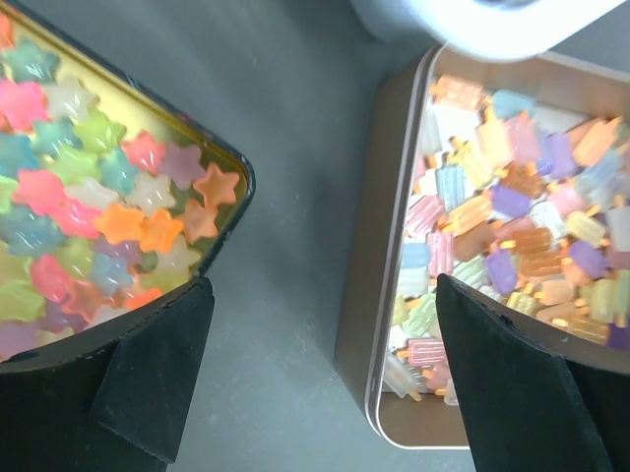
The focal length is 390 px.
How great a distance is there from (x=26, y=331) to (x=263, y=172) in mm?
130

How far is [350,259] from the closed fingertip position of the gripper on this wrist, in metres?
0.068

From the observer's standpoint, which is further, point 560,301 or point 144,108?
point 560,301

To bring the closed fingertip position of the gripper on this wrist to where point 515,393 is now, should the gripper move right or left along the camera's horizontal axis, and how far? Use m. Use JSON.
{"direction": "right", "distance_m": 0.044}

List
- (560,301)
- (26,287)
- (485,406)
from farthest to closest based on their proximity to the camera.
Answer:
(560,301) > (26,287) > (485,406)

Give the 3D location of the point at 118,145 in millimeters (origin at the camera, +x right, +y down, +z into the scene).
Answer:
(-92, -42, 175)

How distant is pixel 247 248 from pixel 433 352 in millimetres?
124

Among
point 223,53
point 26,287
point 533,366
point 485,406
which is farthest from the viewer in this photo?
point 223,53

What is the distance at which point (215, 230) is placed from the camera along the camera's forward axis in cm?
18.6

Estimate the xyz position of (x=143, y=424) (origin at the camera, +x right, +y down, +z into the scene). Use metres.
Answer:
(-0.044, 0.046, 0.094)

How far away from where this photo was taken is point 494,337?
9.7 centimetres

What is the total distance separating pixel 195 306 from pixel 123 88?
0.110m

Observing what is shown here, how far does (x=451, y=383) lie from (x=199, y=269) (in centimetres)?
16.4

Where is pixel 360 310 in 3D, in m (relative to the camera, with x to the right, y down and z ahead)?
(0.020, 0.036, 0.188)

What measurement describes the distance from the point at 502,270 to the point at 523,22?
0.154m

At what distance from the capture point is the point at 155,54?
0.183m

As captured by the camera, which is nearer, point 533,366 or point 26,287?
point 533,366

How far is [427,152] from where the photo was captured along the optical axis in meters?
0.215

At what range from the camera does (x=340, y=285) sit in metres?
0.216

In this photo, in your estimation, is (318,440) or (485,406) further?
(318,440)

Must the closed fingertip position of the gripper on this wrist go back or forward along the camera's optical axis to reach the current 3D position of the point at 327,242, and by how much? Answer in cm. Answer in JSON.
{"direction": "forward", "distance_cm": 6.2}

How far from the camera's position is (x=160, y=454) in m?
0.104

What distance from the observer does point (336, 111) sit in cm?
20.5

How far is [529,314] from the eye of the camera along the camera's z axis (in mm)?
236

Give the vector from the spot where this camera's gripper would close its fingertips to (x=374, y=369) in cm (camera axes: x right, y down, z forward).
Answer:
(2.3, 3.8, 1.7)

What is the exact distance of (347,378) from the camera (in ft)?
0.638

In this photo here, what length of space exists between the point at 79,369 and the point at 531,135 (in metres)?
0.243
